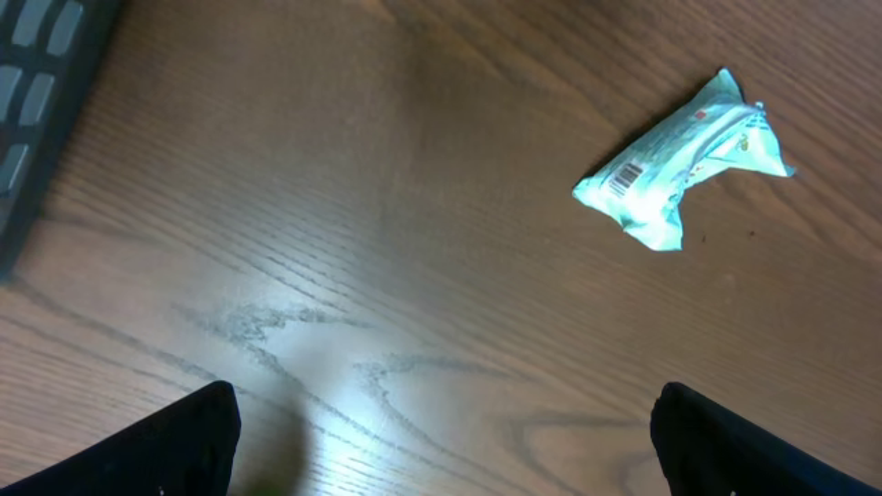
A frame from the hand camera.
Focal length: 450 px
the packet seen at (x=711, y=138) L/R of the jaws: right
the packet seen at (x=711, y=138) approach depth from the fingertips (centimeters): 19.4
